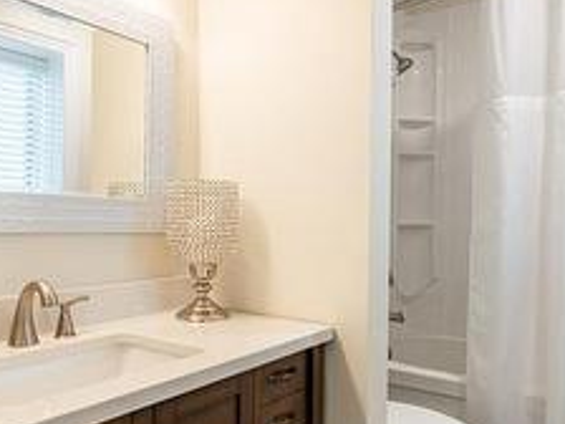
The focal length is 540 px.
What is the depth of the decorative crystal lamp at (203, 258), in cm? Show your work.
Endpoints: (202, 179), (202, 322)
Real size ≈ 38.3 cm
Size in pixels = 322 - 179 = 143 px
Depth = focal length · real size / size in pixels = 540 · 38.3 / 143 = 144.6 cm
